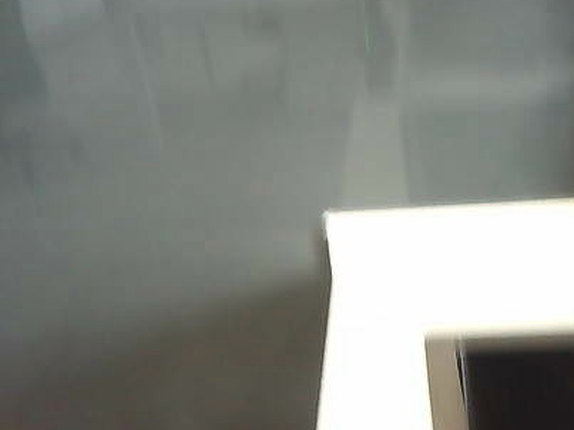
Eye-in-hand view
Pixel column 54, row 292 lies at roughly 72.5cm from the camera.
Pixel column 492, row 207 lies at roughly 62.3cm from the camera.
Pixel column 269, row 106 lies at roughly 60.2cm from the camera.
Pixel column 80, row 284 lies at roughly 71.6cm from the camera.
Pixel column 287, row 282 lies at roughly 69.1cm from the camera.
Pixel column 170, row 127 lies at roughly 62.2cm from the camera.
